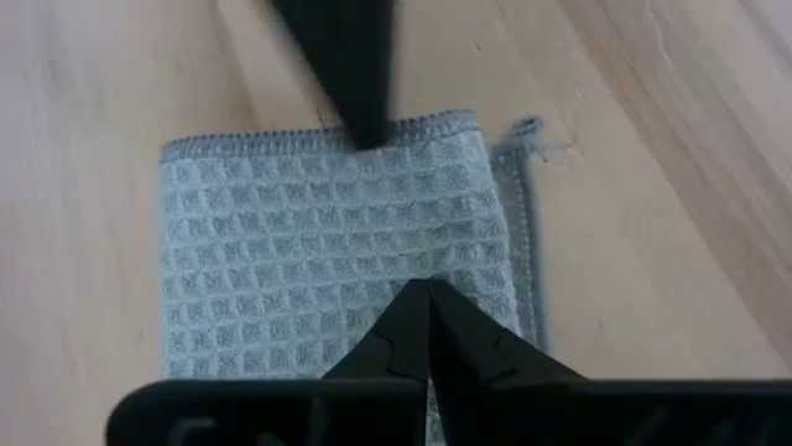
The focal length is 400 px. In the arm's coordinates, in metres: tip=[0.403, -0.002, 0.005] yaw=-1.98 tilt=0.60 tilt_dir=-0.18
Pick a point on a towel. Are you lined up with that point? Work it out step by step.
Towel: pixel (306, 222)
Spot straight below the gripper: (436, 296)
Gap right in the image ~ -0.040 m
Gap up in the image ~ 0.023 m
Image right, in the arm's axes = (cos(yaw), sin(yaw)) = (cos(-1.98), sin(-1.98)) = (-0.398, -0.917)
Image up, in the arm's axes = (-sin(yaw), cos(yaw)) = (0.917, -0.398)
Move = gap right * image right + gap up * image up = -0.040 * (-0.398, -0.917) + 0.023 * (0.917, -0.398) = (0.037, 0.028) m
Goal = tip + move = (0.403, -0.002) + (0.037, 0.028) = (0.440, 0.026) m
Length of the move = sqrt(0.037**2 + 0.028**2) = 0.046 m
Lined up (within 0.02 m)? 0.046 >= 0.02, so no
